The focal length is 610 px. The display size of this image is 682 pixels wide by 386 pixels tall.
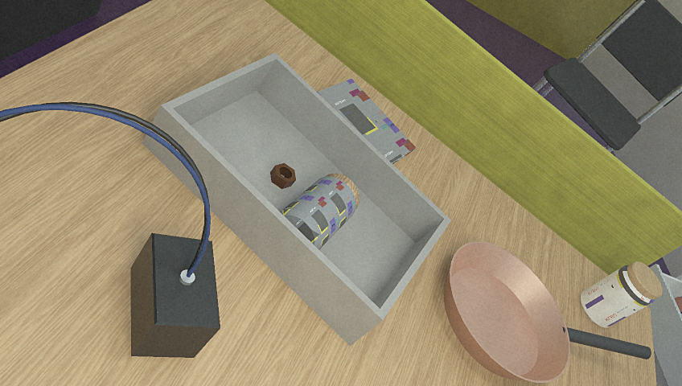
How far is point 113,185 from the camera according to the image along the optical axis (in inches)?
29.09

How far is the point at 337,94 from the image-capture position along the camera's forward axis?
109.1 centimetres

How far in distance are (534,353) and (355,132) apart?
17.79 inches

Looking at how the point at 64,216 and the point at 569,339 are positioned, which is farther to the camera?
the point at 569,339

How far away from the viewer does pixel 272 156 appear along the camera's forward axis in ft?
3.012

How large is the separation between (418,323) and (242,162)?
1.129 feet

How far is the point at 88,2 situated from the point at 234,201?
1372 millimetres

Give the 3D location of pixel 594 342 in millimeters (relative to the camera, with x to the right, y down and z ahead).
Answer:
(414, 243, 994)

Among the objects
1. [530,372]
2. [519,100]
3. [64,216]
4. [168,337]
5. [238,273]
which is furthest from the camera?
[519,100]

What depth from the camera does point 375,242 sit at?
0.926 metres

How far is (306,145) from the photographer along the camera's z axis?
0.977 meters

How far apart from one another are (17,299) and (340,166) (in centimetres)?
51.8

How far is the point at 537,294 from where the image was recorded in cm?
102.5

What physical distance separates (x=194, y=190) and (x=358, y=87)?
1.505 feet

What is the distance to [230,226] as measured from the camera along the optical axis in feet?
2.599

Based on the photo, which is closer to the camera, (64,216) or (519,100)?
(64,216)

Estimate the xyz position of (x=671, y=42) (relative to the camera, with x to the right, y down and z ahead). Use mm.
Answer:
(1383, -630, 2544)

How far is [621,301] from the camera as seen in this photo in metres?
1.070

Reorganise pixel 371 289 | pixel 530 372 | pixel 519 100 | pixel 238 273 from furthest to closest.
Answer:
pixel 519 100 > pixel 530 372 > pixel 371 289 > pixel 238 273

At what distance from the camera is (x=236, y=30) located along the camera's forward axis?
107.0cm

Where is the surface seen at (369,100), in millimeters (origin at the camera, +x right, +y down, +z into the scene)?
(53, -172, 1136)

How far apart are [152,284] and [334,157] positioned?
0.439 m
